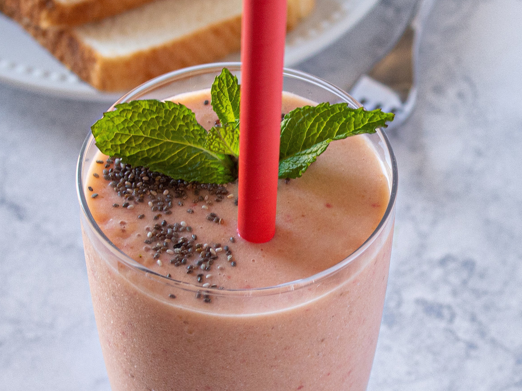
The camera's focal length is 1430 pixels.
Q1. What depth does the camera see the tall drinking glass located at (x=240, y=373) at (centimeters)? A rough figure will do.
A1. 36 centimeters

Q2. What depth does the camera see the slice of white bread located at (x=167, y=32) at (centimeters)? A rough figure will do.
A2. 55 centimeters

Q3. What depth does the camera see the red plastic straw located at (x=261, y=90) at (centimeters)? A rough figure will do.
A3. 33 centimeters

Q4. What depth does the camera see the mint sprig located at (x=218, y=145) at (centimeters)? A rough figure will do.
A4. 37 centimeters

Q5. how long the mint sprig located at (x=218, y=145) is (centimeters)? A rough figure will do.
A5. 8 centimeters

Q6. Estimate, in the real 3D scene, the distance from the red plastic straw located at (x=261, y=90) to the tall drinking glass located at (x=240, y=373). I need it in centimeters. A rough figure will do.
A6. 8 centimeters

